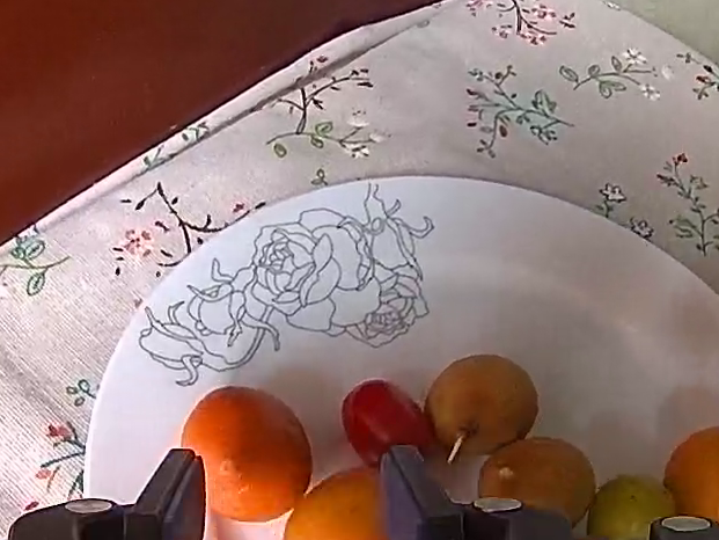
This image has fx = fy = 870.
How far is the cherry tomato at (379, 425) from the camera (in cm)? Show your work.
Physical size ≈ 2.0 cm
Edge pixels: (349, 441), (418, 406)
Size in pixels = √((418 − 349)² + (441 − 406)²) = 77 px
Depth = focal length × physical size ÷ size in pixels = 870 × 2.0 ÷ 77 = 22.6 cm
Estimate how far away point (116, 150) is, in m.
0.29
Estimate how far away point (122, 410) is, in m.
0.21
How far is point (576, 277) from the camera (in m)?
0.27
